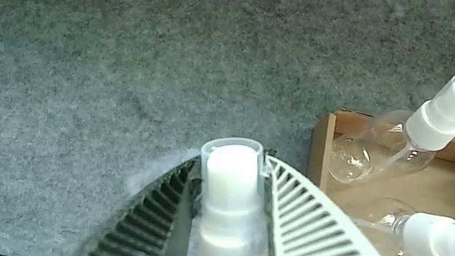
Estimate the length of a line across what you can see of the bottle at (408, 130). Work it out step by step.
Real span ≈ 3.6 cm
Endpoints: (398, 110), (427, 164)
Span in the image = √((427 - 398)² + (164 - 110)²) = 61 px
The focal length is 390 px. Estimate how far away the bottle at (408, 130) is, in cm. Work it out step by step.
Depth = focal length × real span / span in the image = 390 × 3.6 / 61 = 23.0 cm
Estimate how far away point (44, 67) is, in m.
0.307
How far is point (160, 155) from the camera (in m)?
0.297
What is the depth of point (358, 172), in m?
0.309
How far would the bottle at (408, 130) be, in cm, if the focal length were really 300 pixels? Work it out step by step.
Depth = focal length × real span / span in the image = 300 × 3.6 / 61 = 17.7 cm
